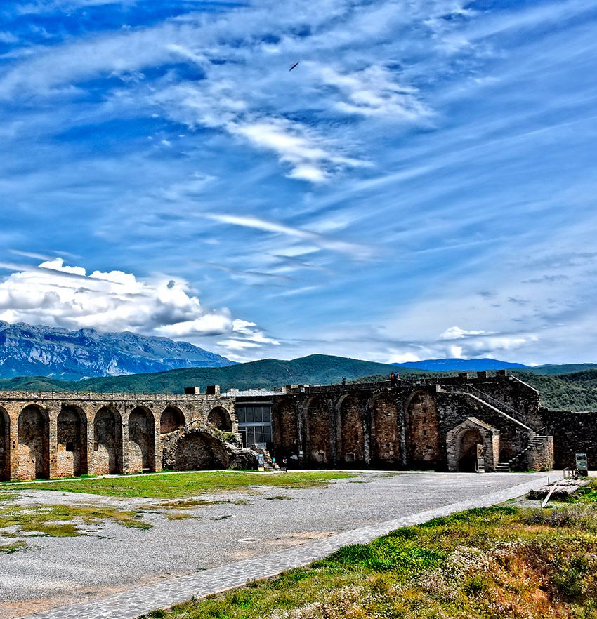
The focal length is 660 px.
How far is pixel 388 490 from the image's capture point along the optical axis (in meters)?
34.9

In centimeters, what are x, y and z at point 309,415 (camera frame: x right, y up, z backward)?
(95, -924, -5728)

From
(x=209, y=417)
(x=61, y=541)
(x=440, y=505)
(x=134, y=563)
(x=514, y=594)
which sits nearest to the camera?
(x=514, y=594)

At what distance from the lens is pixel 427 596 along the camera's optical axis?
13.5 m

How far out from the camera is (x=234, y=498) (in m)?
32.9

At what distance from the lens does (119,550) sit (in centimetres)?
1961

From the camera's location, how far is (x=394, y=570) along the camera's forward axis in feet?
50.1

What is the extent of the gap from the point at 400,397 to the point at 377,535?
30.9 m

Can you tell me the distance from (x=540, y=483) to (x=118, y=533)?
20.6 m

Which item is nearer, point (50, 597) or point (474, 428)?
point (50, 597)

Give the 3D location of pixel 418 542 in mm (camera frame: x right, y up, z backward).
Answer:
(3289, -6413, -18109)

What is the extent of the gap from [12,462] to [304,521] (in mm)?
29220

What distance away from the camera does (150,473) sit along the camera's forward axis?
173 ft

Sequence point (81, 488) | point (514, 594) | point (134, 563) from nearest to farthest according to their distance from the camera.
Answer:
1. point (514, 594)
2. point (134, 563)
3. point (81, 488)

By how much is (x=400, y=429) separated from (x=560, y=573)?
35.2 m

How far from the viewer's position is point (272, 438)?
59.3m

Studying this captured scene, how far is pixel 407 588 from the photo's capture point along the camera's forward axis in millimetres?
13930

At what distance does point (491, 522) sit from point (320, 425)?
36171 mm

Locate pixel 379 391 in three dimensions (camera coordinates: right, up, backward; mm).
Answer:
(6489, -6602, -52750)

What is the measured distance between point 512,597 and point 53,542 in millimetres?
14475

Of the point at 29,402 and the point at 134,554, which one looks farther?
the point at 29,402

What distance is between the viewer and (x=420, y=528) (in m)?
20.2

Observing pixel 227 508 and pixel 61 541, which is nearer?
pixel 61 541
